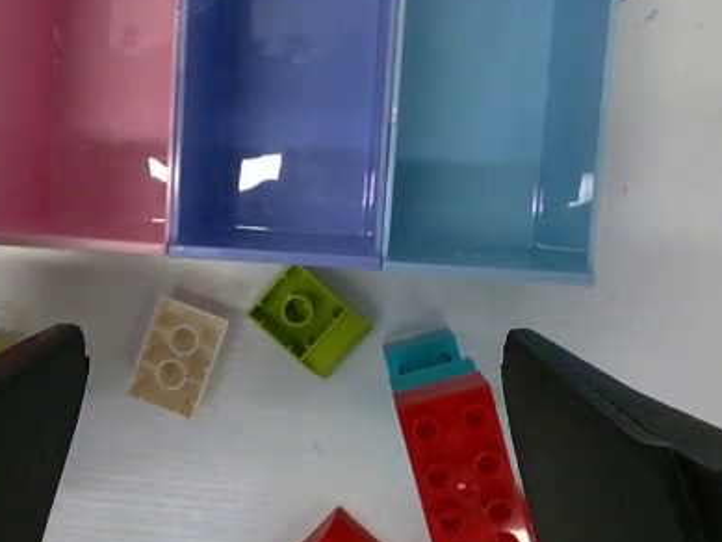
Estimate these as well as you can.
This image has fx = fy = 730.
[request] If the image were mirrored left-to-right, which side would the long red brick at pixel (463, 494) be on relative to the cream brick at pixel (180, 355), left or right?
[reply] left
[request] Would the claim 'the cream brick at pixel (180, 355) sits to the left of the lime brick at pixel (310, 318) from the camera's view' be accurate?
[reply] yes
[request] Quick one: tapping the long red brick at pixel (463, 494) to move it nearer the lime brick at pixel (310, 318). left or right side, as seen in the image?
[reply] right
